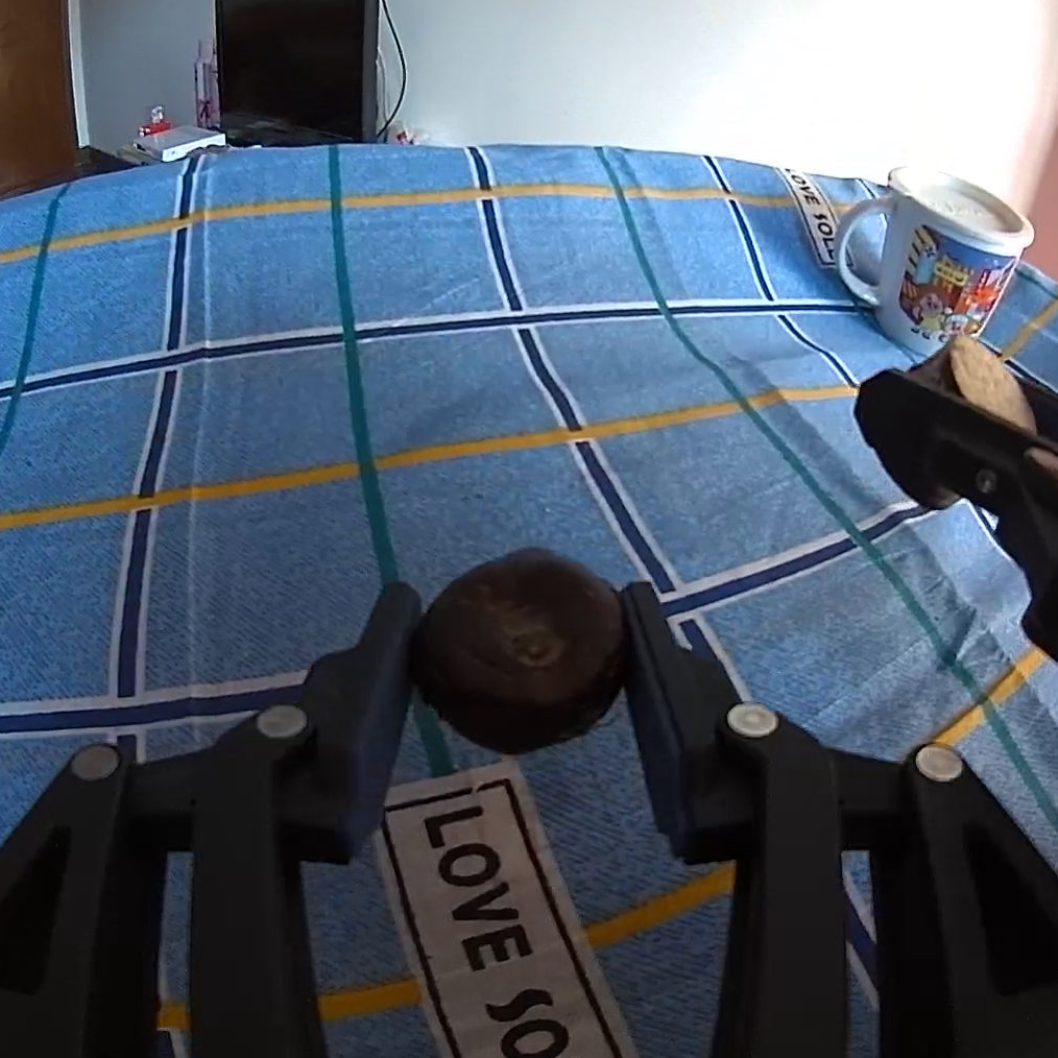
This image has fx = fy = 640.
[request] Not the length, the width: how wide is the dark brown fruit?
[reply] About 3.8 centimeters.
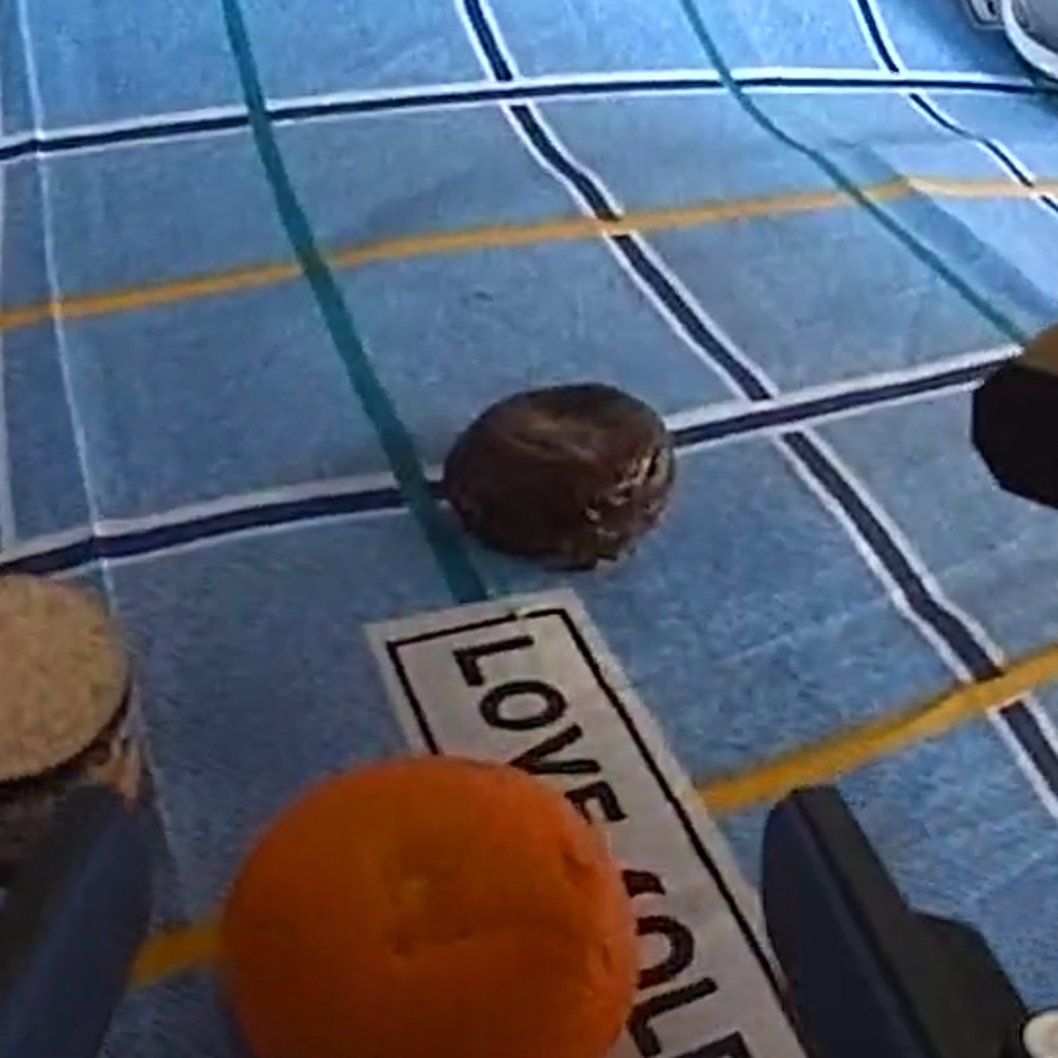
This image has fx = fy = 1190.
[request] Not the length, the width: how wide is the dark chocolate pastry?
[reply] About 3.7 centimeters.
